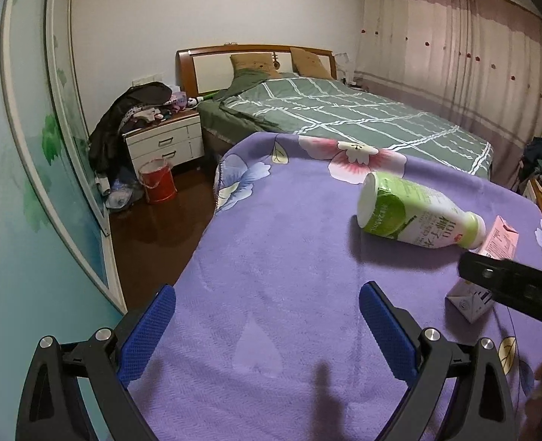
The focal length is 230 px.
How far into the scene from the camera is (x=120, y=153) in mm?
1349

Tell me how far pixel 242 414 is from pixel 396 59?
3467mm

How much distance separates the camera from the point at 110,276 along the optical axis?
0.95 metres

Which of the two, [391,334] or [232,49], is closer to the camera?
[391,334]

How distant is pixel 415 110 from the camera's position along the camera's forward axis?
169.7 cm

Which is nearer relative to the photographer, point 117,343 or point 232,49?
point 117,343

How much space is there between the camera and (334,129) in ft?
3.21

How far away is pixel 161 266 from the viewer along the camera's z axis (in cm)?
108.9

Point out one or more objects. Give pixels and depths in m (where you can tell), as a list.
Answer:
- blanket (266, 238): 0.209 m
- white-drawered nightstand (164, 140): 1.468 m
- bottle (417, 211): 0.173 m
- red bucket (157, 182): 1.394 m
- bed (341, 113): 1.271 m
- carton (501, 240)

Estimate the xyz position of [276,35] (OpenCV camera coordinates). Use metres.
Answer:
(0.074, -1.927, 1.855)

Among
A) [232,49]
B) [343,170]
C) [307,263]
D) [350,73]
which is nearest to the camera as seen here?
[307,263]

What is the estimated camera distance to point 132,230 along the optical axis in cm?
128.4

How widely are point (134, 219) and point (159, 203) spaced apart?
0.687ft

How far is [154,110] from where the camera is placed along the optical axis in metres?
1.34

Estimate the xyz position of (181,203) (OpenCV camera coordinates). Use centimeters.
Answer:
(-60.9, -11.5, 148.9)

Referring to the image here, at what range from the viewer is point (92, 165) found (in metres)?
1.27

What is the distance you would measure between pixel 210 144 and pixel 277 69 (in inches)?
45.82

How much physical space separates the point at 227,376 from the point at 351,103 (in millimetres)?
1875
